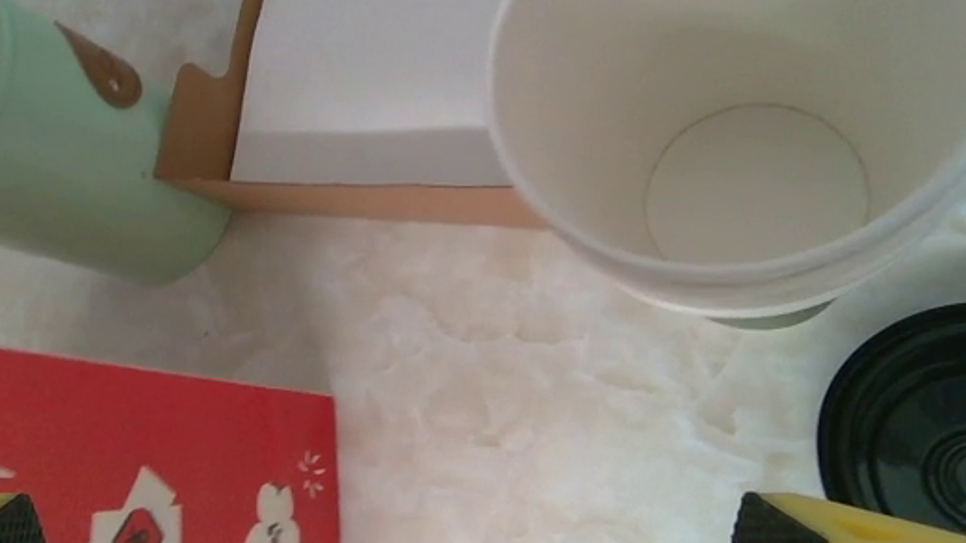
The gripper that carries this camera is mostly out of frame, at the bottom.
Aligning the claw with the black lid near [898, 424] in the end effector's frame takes 150 millimeters to the right and 64 millimeters down.
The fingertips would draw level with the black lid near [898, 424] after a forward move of 100 millimeters.
